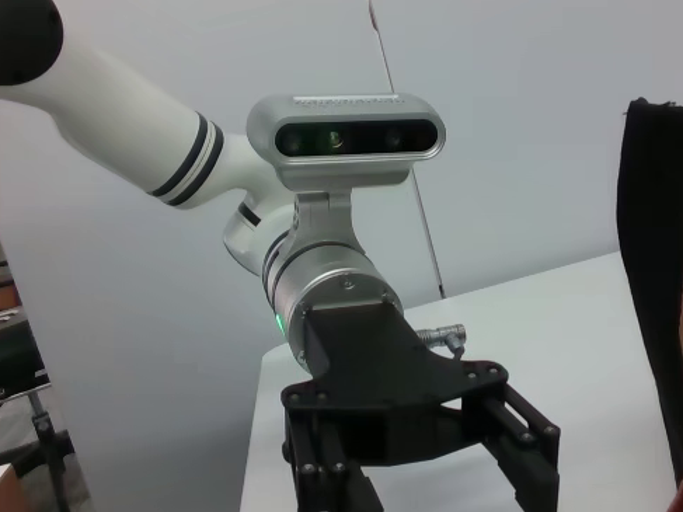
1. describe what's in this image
A white robot arm with dark stripes, a silver camera on its wrist and a black gripper is in front of a white table and a pale wall, with a strip of black fabric-like material at the right edge.
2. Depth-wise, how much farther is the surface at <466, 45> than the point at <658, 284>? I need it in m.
0.495 metres
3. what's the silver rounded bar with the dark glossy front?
It's a depth camera.
